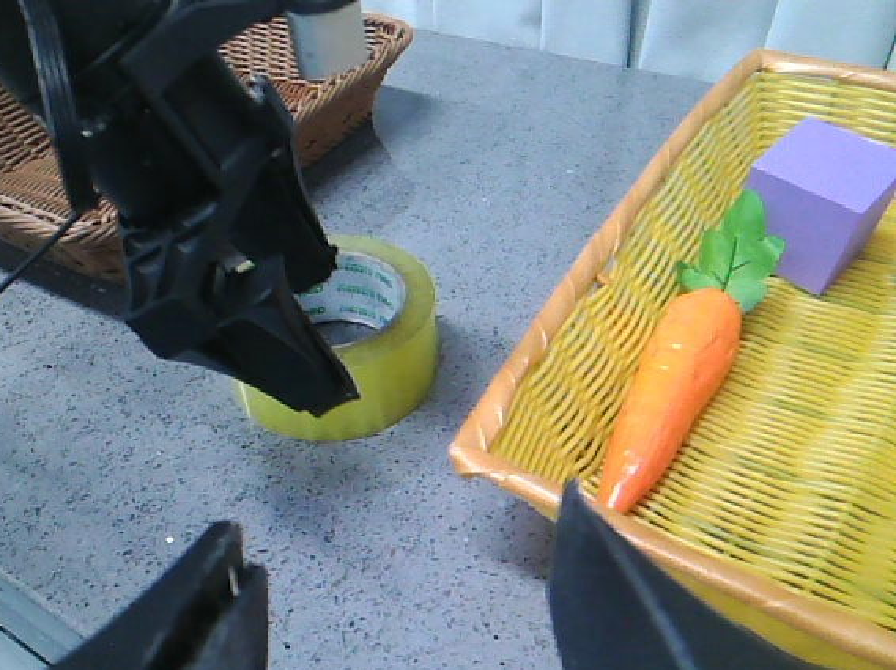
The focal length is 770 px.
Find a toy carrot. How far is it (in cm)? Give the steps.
Pixel: (687, 357)
Opposite edges: (652, 337), (728, 371)
Span in the image = √((728 − 652)² + (371 − 337)²) = 83 px
Real span ≈ 3.7 cm
Depth = focal length × real span ÷ span in the image = 770 × 3.7 ÷ 83 = 34.3 cm
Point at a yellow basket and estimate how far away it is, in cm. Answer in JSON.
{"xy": [772, 515], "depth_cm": 32.8}
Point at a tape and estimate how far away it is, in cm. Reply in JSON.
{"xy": [380, 290], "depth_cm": 41.8}
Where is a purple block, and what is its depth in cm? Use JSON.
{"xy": [824, 181], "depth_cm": 39.8}
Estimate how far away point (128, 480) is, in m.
0.367
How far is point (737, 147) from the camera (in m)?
0.481
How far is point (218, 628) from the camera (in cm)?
9.2
